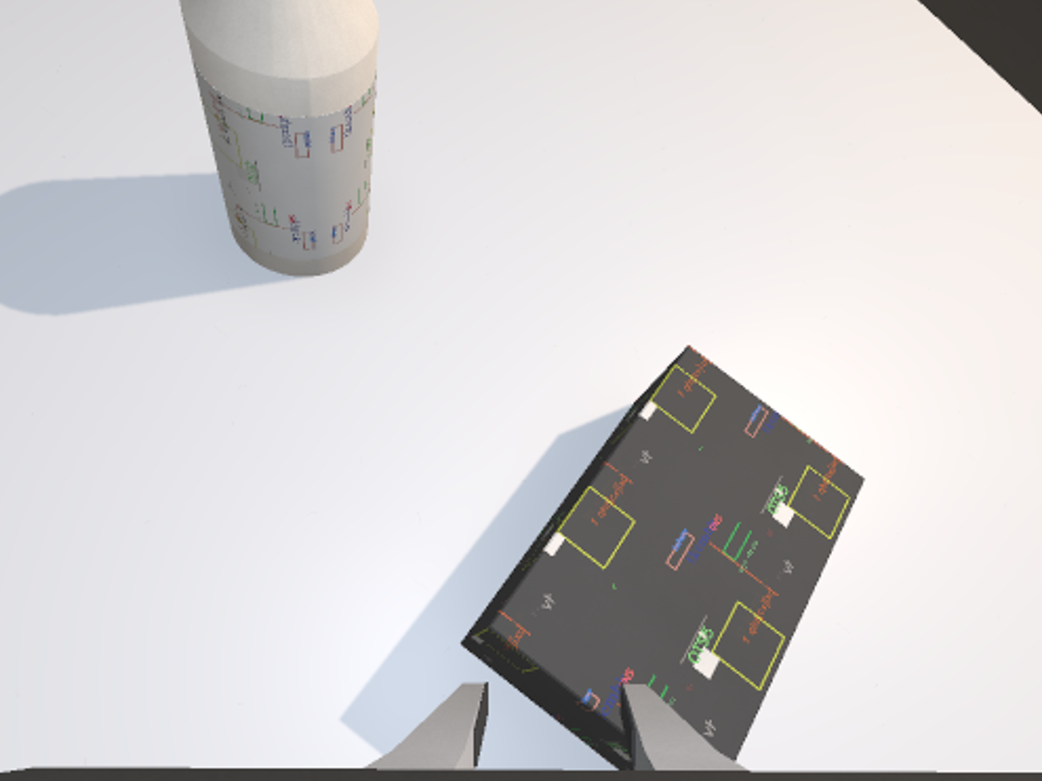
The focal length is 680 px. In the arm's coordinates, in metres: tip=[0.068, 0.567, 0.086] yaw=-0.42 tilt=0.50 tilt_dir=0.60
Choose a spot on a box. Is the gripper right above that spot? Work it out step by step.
Box: pixel (672, 565)
Spot straight below the gripper: (458, 704)
Gap right in the picture ≈ 0.073 m
Gap up in the picture ≈ 0.051 m
Picture right, in the arm's axes = (cos(yaw), sin(yaw)) = (cos(-0.42), sin(-0.42)) = (0.913, -0.408)
Picture up, in the arm's axes = (-sin(yaw), cos(yaw)) = (0.408, 0.913)
Move = gap right × picture right + gap up × picture up = 0.073 × (0.913, -0.408) + 0.051 × (0.408, 0.913) = (0.087, 0.017) m
Target = tip + move = (0.068, 0.567) + (0.087, 0.017) = (0.155, 0.584) m
Distance to move = √(0.087² + 0.017²) = 0.089 m
Lined up (within 0.02 m)? 0.089 ≥ 0.02, so no
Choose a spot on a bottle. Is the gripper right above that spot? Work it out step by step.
Bottle: pixel (285, 87)
Spot straight below the gripper: (458, 704)
Gap right in the picture ≈ -0.091 m
Gap up in the picture ≈ 0.204 m
Picture right, in the arm's axes = (cos(yaw), sin(yaw)) = (cos(-0.42), sin(-0.42)) = (0.913, -0.408)
Picture up, in the arm's axes = (-sin(yaw), cos(yaw)) = (0.408, 0.913)
Move = gap right × picture right + gap up × picture up = -0.091 × (0.913, -0.408) + 0.204 × (0.408, 0.913) = (0.000, 0.223) m
Target = tip + move = (0.068, 0.567) + (0.000, 0.223) = (0.068, 0.790) m
Distance to move = √(0.000² + 0.223²) = 0.223 m
Lined up (within 0.02 m)? 0.223 ≥ 0.02, so no
